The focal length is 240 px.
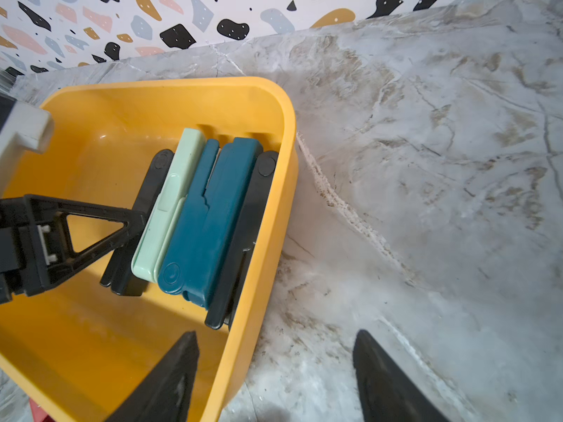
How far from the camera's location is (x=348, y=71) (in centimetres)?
24.6

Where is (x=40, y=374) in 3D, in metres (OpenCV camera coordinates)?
(-0.175, 0.111, 0.168)

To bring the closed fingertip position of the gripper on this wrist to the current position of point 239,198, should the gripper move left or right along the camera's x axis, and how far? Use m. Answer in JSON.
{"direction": "left", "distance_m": 0.034}

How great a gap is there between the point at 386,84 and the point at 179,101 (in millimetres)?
198

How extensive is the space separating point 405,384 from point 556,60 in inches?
10.39

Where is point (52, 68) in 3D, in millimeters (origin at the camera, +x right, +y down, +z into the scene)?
(-491, -286, 493)

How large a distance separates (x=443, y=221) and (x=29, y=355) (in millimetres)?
334

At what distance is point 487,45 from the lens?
208 millimetres

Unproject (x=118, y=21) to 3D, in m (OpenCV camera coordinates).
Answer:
(-0.256, -0.278, 0.363)

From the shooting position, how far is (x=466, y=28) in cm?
21.9

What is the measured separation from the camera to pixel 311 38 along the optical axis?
0.908 feet

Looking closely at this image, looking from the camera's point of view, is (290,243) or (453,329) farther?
(290,243)

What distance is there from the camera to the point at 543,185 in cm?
16.6

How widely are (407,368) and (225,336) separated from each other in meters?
0.138

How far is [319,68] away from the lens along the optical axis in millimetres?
259

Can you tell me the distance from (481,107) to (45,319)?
43.0cm

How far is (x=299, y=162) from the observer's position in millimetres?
231

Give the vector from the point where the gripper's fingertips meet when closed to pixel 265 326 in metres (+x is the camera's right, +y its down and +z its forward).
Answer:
(-0.012, 0.039, 0.100)

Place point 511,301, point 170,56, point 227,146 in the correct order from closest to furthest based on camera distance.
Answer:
point 511,301, point 227,146, point 170,56

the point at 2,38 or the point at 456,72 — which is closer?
the point at 456,72

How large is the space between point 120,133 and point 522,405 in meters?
0.427

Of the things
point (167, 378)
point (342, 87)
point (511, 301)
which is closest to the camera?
point (167, 378)

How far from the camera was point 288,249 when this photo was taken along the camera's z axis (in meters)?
0.209

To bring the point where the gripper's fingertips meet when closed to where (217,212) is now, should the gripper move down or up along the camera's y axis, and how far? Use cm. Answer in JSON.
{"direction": "up", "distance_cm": 4.9}

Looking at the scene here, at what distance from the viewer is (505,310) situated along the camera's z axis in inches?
6.03

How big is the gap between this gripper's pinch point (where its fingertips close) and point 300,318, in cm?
10.0

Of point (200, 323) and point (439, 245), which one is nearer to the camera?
point (439, 245)
